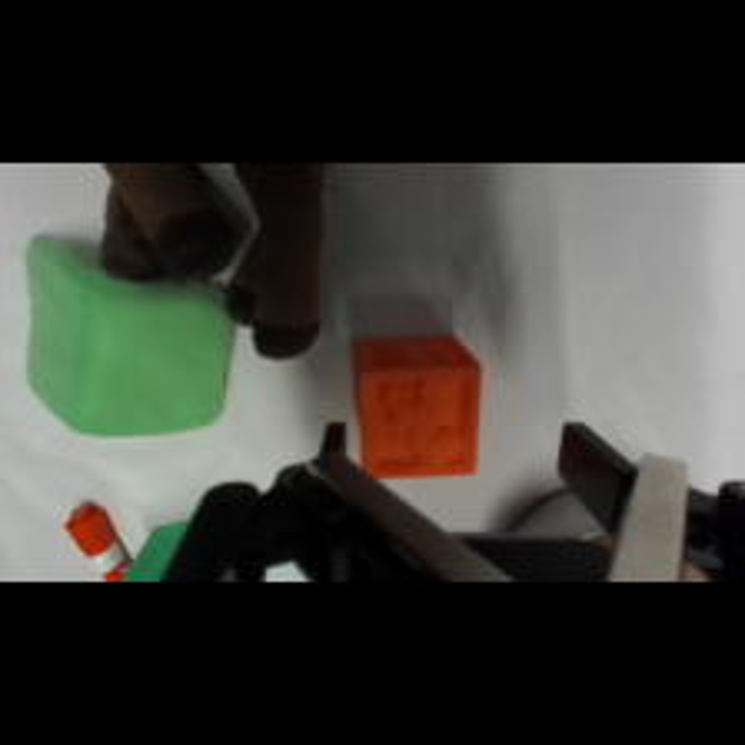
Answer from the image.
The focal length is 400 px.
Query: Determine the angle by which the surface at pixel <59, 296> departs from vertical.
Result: About 55°
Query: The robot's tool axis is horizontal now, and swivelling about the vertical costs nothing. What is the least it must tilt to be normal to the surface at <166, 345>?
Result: About 51°
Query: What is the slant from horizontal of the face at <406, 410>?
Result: About 6°
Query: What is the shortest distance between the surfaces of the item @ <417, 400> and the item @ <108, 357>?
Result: About 6.3 centimeters
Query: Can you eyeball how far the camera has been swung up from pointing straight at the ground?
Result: About 18°
